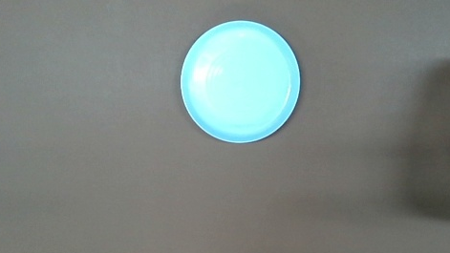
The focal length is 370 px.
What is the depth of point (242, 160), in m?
0.611
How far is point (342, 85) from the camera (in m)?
0.577
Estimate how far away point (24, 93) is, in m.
0.615
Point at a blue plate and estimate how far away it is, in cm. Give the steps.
Location: (240, 72)
Opposite edges: (240, 21), (240, 142)
Size in pixels = 142 - 21 = 121 px
Actual size: about 18.4 cm
Depth = focal length * actual size / size in pixels = 370 * 18.4 / 121 = 56.3 cm
